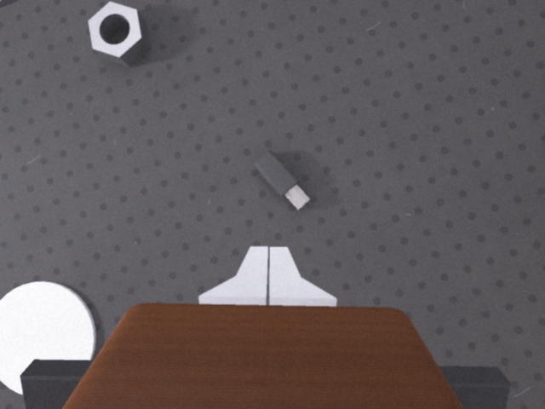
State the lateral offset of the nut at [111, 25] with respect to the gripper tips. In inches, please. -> Left 4.9 inches.
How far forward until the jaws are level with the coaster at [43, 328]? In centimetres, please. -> 15.2 centimetres.
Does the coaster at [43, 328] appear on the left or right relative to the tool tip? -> Left.
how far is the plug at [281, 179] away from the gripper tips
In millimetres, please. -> 165 millimetres.
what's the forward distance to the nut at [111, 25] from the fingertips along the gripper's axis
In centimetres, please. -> 22.0 centimetres.
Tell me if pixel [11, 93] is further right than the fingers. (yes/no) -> No.
